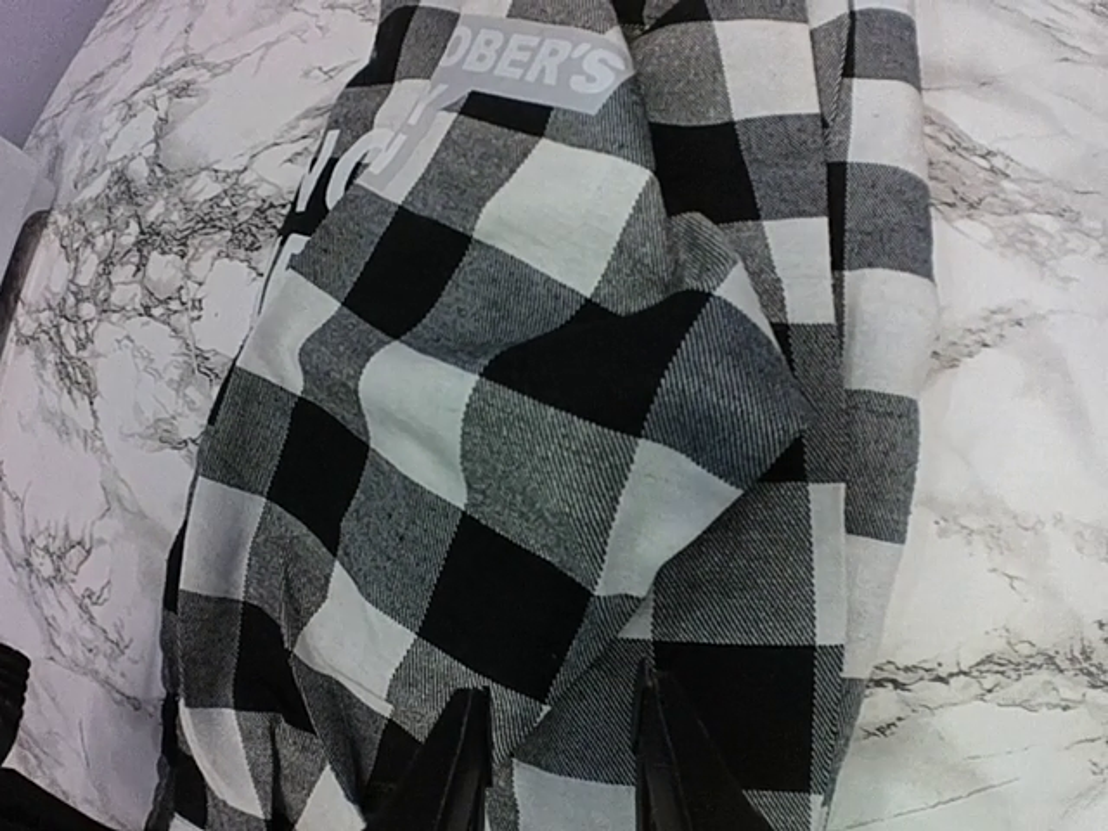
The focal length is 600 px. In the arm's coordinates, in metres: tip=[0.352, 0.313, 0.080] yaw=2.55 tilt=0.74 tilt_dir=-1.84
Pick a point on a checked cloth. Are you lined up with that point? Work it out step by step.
Checked cloth: at (563, 416)
Going straight down, the gripper lands at: (589, 673)
Gap right in the image ≈ -0.001 m
Gap up in the image ≈ 0.057 m
Image right, in the arm's axes = (cos(yaw), sin(yaw)) = (cos(2.55), sin(2.55)) = (-0.830, 0.558)
Image up, in the arm's axes = (-sin(yaw), cos(yaw)) = (-0.558, -0.830)
Move = gap right · image right + gap up · image up = -0.001 · (-0.830, 0.558) + 0.057 · (-0.558, -0.830) = (-0.031, -0.048) m
Target = tip + move = (0.352, 0.313) + (-0.031, -0.048) = (0.321, 0.265) m
Length of the move = √((-0.031)² + (-0.048)²) = 0.057 m
Lined up (within 0.02 m)? 0.057 ≥ 0.02, so no
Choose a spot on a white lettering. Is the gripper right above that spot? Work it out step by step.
White lettering: at (521, 44)
Going straight down, the gripper lands at: (589, 673)
Gap right in the image ≈ -0.011 m
Gap up in the image ≈ 0.174 m
Image right, in the arm's axes = (cos(yaw), sin(yaw)) = (cos(2.55), sin(2.55)) = (-0.830, 0.558)
Image up, in the arm's axes = (-sin(yaw), cos(yaw)) = (-0.558, -0.830)
Move = gap right · image right + gap up · image up = -0.011 · (-0.830, 0.558) + 0.174 · (-0.558, -0.830) = (-0.088, -0.151) m
Target = tip + move = (0.352, 0.313) + (-0.088, -0.151) = (0.264, 0.162) m
Length of the move = √((-0.088)² + (-0.151)²) = 0.175 m
Lined up (within 0.02 m)? 0.175 ≥ 0.02, so no
